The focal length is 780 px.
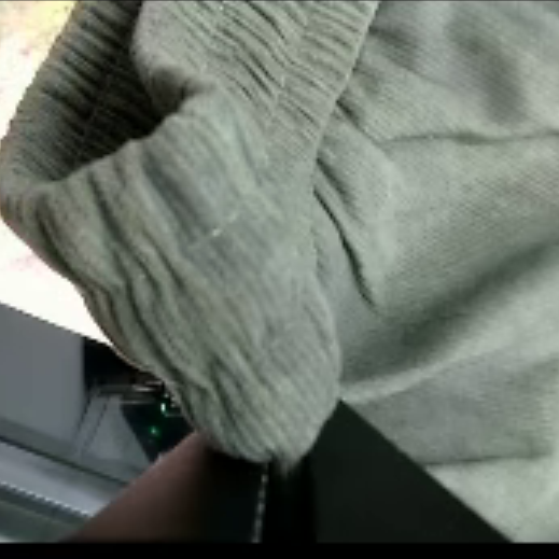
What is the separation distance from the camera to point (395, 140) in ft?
0.524

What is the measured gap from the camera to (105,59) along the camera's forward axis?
109 mm

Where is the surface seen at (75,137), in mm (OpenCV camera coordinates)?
(-28, -20, 107)

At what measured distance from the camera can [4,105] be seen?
0.746 ft

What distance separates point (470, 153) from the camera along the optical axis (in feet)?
0.542

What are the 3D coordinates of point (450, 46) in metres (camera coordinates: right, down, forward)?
(0.036, -0.049, 0.164)

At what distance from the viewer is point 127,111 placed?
10.8 centimetres

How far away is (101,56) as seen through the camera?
0.108 m

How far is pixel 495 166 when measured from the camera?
0.548 ft

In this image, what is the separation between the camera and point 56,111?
0.107 m

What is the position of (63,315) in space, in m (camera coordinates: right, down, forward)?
(-0.065, 0.011, 0.233)

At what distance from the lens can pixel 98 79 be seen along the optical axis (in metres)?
0.108
